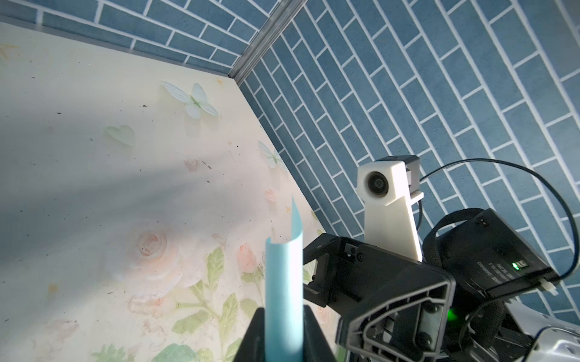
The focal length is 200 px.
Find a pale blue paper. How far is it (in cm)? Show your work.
Position in the image: (285, 308)
Opposite edges: (265, 279), (302, 279)
Apparent size = 302 - 265 = 37 px
True size ≈ 1.4 cm
Depth = focal length × true size / apparent size = 200 × 1.4 / 37 = 7.6 cm
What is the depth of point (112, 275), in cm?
21.6
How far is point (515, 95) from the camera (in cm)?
38.9
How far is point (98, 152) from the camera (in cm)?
25.6
